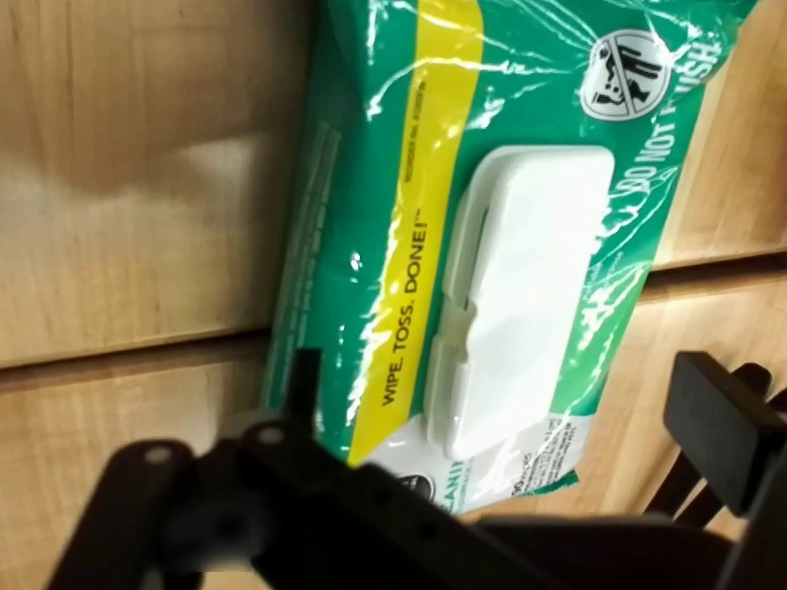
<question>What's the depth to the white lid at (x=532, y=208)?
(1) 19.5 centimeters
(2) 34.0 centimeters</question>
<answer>(1) 19.5 centimeters</answer>
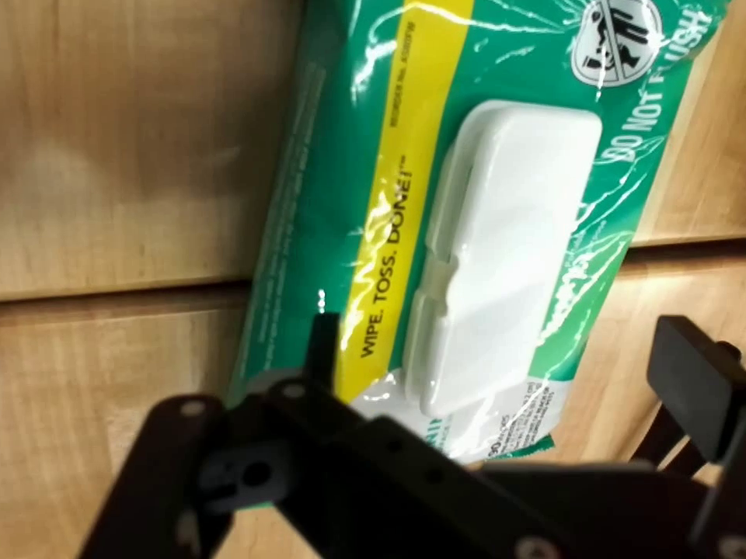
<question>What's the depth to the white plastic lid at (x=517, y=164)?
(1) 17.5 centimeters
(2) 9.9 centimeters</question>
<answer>(1) 17.5 centimeters</answer>
